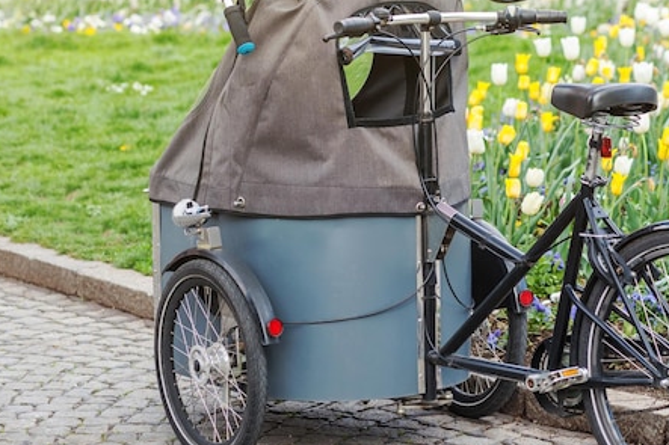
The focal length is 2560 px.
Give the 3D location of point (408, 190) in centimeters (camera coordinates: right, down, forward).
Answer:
(19, -8, 664)

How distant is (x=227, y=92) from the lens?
6686 mm

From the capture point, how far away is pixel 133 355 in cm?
872

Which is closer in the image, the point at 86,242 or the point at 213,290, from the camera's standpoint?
the point at 213,290

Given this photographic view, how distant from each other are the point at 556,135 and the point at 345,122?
9.98ft

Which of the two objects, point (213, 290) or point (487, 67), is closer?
point (213, 290)

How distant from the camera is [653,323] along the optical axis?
6.45m

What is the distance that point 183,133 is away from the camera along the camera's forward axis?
696cm

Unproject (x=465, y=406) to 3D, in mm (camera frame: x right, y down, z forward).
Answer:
(385, 540, 7500)

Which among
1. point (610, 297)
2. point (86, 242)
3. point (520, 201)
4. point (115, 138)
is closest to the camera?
point (610, 297)

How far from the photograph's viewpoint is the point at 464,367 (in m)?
6.76

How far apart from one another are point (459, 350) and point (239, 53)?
1.06 m

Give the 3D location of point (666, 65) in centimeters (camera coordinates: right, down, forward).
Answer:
(139, -66, 1070)

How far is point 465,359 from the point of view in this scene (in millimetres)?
6785

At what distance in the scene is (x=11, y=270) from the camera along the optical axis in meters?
10.6

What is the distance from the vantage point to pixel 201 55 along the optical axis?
15.6 metres

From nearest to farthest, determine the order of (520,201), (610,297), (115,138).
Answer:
(610,297) < (520,201) < (115,138)

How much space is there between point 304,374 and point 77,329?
8.64ft

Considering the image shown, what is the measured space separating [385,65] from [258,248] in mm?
596

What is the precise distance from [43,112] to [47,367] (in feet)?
18.0

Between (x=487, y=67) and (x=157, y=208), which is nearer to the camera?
(x=157, y=208)

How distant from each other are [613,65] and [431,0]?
395 cm

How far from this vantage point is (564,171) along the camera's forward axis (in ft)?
29.0
